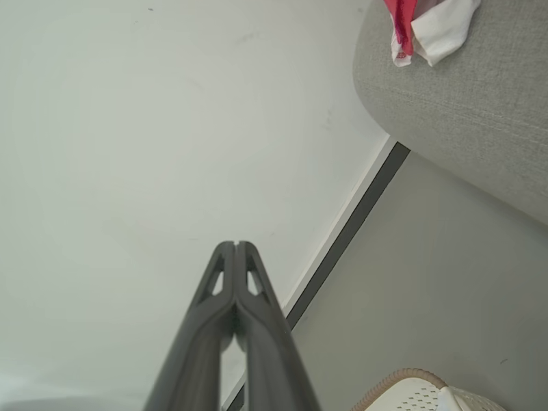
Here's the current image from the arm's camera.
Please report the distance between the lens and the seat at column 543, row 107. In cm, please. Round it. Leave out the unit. 20
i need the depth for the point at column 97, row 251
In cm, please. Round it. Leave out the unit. 73
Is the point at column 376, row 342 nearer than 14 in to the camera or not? no
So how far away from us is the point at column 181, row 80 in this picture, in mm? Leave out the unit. 617
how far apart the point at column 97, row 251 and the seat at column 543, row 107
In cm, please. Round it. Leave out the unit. 79
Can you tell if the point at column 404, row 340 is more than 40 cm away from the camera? yes
